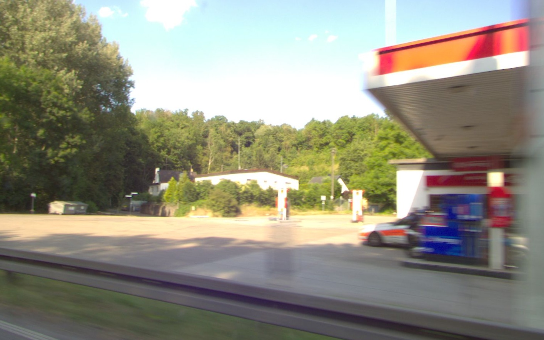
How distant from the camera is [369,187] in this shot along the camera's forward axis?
61377mm

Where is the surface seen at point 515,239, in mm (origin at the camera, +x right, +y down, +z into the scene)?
(7146, 1996, 11838)

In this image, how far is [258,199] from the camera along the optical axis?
5874cm

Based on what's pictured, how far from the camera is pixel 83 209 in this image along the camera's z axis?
42.8 meters

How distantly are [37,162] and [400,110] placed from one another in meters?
37.2

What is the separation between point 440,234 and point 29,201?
44.3 m

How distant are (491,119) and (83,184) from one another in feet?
159

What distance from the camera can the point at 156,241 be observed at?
15.4 metres

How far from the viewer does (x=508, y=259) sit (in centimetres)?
1082

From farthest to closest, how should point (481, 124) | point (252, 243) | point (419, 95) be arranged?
point (252, 243)
point (481, 124)
point (419, 95)

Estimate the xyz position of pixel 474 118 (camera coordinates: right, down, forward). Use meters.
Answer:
(6.91, -1.68, 13.70)

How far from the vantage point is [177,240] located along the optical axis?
53.3ft

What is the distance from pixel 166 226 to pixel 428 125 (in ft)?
54.4

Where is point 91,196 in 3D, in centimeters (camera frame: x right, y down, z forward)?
(-2833, 400, 5698)

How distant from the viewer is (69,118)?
4002cm

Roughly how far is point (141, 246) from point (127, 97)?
53465 millimetres

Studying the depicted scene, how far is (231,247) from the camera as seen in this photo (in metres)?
14.8

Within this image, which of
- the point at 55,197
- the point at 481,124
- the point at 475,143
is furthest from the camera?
the point at 55,197

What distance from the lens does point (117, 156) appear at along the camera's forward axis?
203 feet

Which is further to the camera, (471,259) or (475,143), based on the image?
(475,143)

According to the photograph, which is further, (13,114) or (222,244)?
(13,114)

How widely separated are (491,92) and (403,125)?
3727 millimetres
